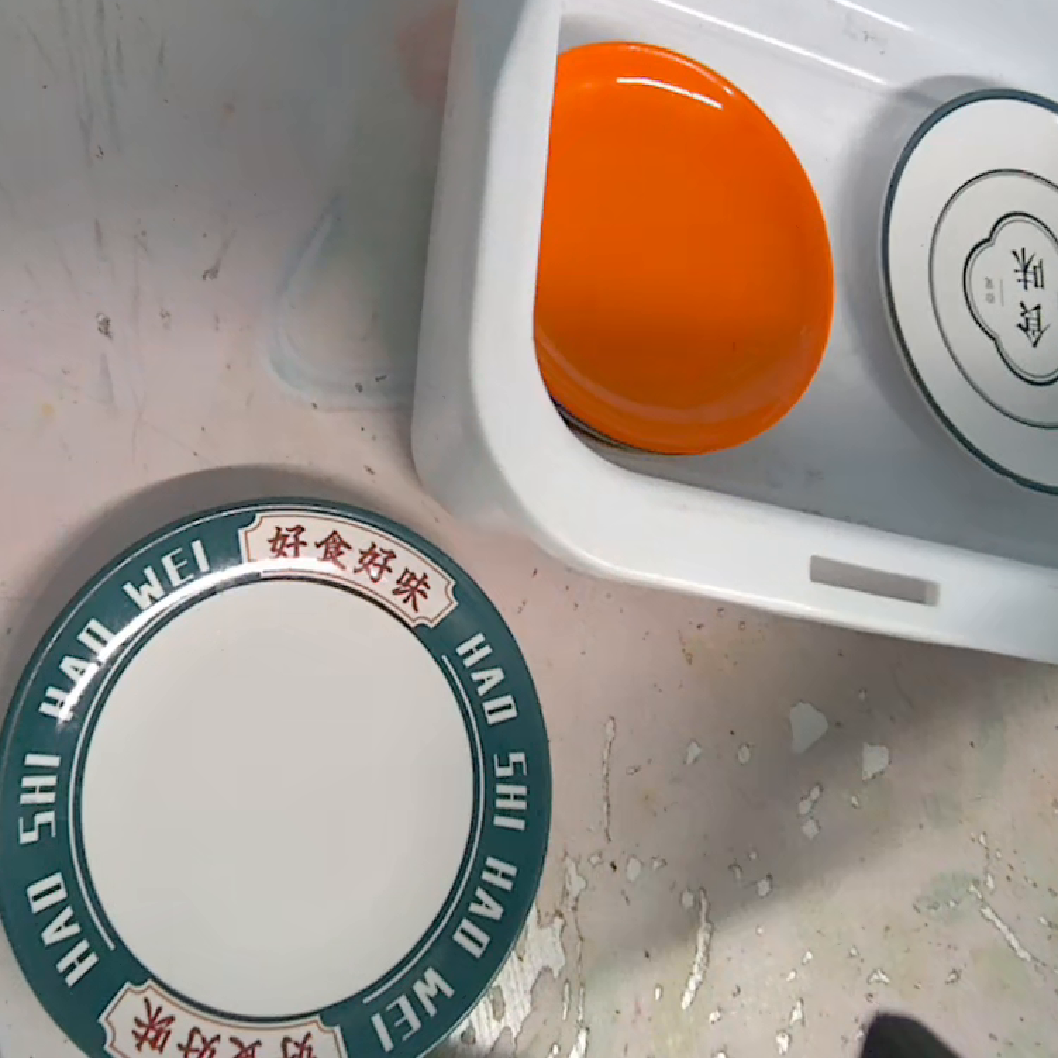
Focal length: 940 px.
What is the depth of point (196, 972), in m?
0.30
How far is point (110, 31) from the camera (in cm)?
34.0
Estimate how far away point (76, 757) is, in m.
0.30
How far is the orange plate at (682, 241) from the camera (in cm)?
35.6
